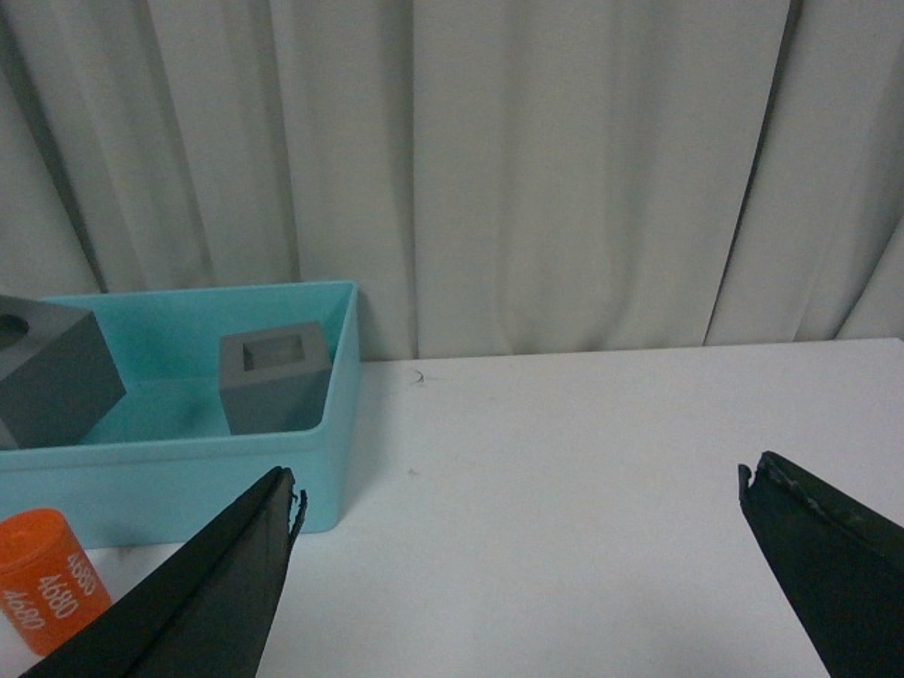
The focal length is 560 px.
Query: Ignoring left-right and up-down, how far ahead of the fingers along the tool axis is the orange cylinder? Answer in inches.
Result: 5 inches.
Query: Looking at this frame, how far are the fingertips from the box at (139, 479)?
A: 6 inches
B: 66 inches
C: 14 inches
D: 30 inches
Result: C
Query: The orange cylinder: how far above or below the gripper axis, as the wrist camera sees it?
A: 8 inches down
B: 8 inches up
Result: A
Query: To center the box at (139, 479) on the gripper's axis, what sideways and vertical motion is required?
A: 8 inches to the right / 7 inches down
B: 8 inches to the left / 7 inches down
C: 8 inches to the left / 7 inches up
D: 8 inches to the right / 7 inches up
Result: B
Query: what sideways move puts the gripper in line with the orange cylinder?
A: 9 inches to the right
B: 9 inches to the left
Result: B
